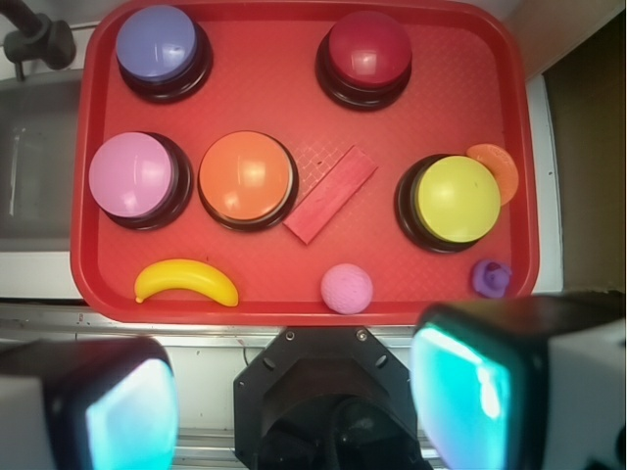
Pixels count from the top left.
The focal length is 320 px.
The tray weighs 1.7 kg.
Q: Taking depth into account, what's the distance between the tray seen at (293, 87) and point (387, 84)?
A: about 85 millimetres
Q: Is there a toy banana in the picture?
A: Yes, there is.
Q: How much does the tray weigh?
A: 1.7 kg
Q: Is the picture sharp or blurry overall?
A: The picture is a little soft, but the objects are easy to make out.
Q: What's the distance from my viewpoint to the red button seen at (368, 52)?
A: about 260 millimetres
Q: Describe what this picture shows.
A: A robot gripper is above a red tray holding several colourful round buttons, a toy banana, a block, a ball and a few other small items.
